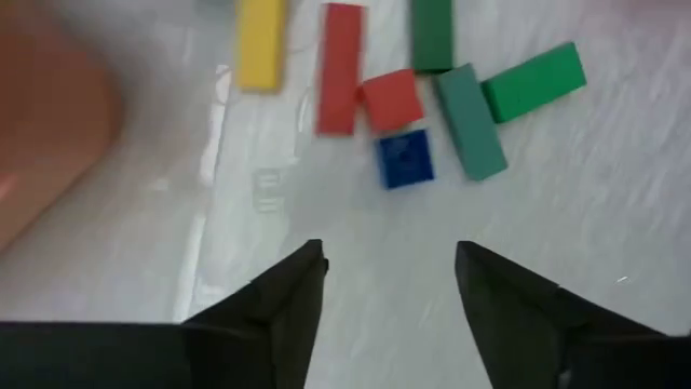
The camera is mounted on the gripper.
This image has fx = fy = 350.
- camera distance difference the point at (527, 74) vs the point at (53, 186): 1.3 inches
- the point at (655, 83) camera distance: 9.7 inches
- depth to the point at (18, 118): 4.9 inches
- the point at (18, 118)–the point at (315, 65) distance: 5.9 inches
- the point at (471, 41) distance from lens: 9.1 inches
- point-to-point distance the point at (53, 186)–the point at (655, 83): 15.4 inches
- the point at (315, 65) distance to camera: 8.8 inches
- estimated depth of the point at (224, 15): 8.4 inches
